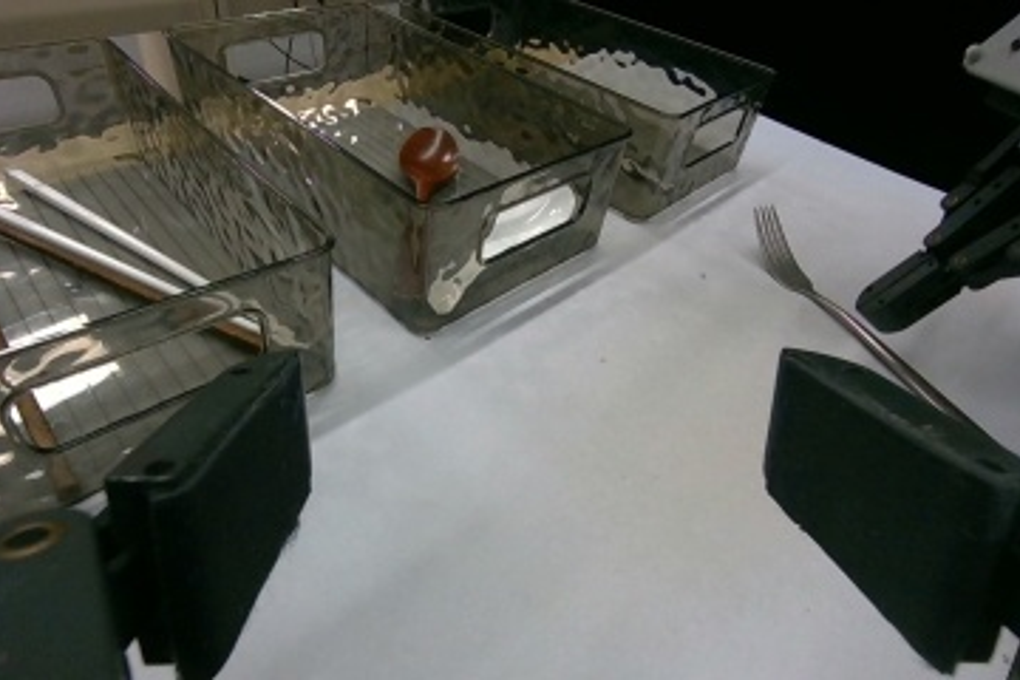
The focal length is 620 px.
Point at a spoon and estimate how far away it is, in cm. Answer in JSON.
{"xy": [429, 148], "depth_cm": 40.3}
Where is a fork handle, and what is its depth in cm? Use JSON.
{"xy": [896, 364], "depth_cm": 34.0}
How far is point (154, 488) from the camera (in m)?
0.062
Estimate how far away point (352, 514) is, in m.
0.237
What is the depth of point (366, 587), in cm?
21.7
